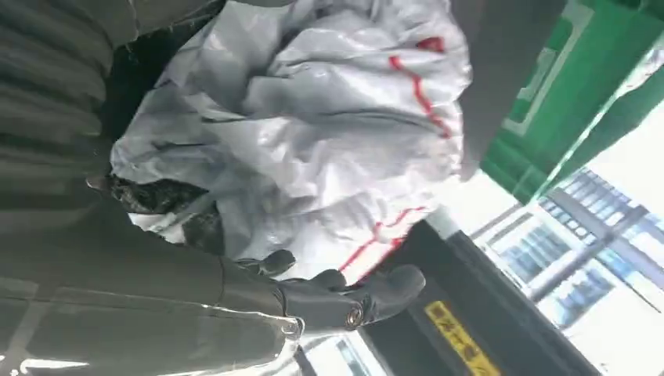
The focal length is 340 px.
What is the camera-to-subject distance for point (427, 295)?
1.215 feet

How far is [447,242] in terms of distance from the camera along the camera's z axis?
0.408 meters

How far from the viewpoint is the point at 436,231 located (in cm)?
41.2
